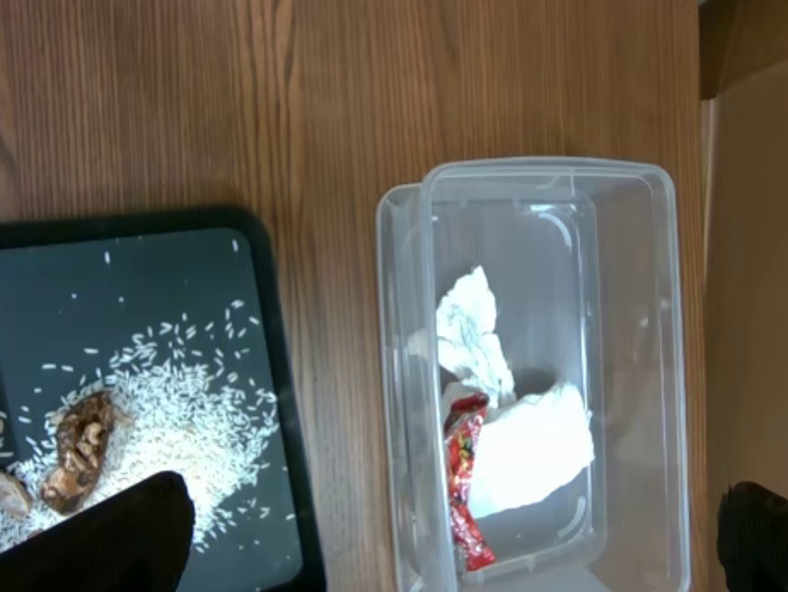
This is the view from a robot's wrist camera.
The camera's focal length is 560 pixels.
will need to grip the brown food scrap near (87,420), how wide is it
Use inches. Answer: 1.1
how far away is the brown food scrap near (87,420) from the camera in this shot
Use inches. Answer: 12.6
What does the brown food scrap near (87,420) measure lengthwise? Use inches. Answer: 2.8
